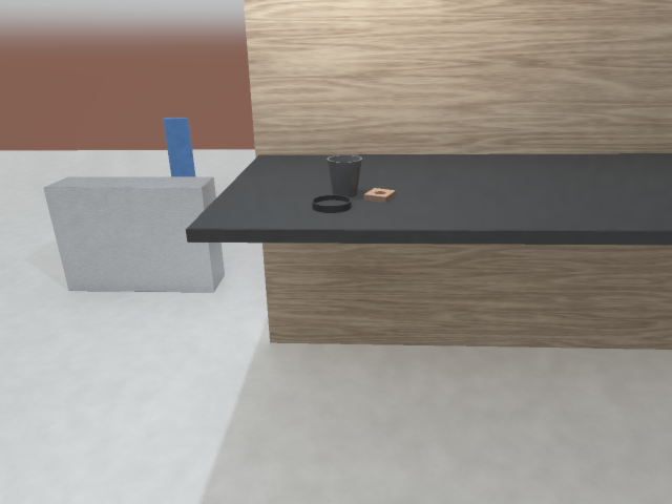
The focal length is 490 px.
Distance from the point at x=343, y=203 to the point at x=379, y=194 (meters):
0.09
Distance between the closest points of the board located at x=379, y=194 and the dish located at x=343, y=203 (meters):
0.05
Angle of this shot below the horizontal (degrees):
22
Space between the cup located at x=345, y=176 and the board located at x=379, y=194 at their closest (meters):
0.03
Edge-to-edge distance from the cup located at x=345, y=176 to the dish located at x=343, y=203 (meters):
0.03
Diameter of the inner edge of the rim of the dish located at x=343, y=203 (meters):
0.08
